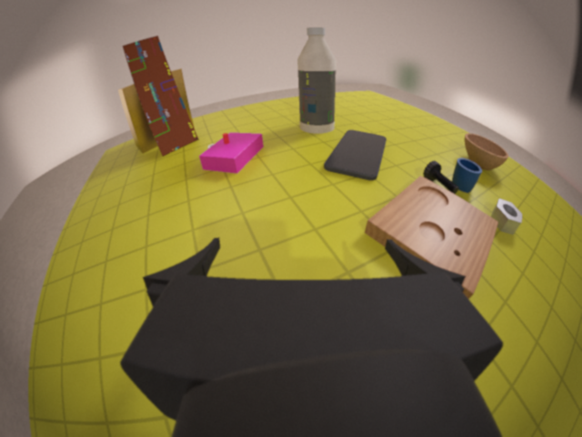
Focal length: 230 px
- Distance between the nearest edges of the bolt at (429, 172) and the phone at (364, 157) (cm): 6
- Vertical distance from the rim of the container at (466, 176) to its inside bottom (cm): 3
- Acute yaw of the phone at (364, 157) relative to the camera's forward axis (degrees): 28
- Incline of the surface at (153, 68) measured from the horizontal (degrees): 63
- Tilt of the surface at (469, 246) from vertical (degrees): 90
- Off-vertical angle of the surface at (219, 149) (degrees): 90
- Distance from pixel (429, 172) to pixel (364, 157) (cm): 9
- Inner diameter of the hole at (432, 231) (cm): 3
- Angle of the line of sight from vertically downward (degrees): 47
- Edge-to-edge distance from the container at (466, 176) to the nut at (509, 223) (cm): 4
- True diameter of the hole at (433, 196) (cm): 4
